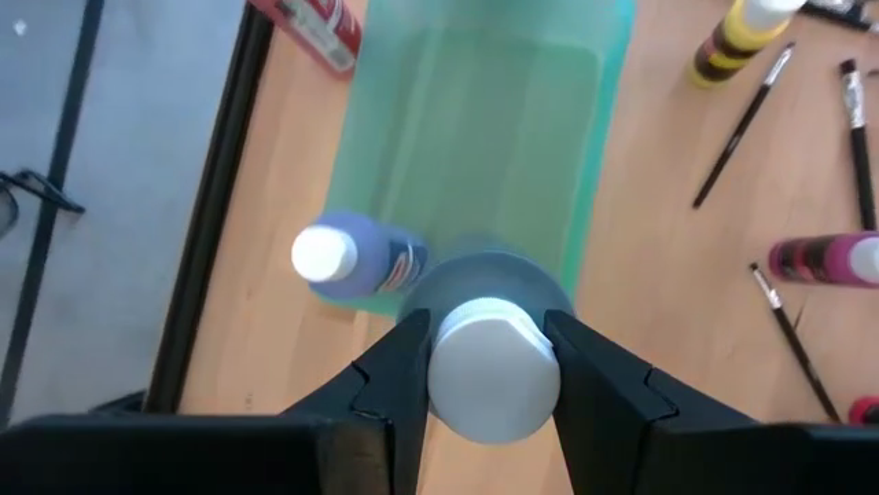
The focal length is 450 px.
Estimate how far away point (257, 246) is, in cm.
40.6
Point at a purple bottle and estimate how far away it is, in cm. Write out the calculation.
Position in the image: (359, 259)
Opposite edges: (359, 213), (359, 296)
Apparent span = 296 - 213 = 83 px
True span ~ 4.6 cm
Distance = focal length * true span / apparent span = 450 * 4.6 / 83 = 24.9 cm
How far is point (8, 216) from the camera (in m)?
1.367
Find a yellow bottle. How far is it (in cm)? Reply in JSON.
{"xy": [756, 21], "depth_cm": 26.1}
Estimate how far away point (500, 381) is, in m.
0.088
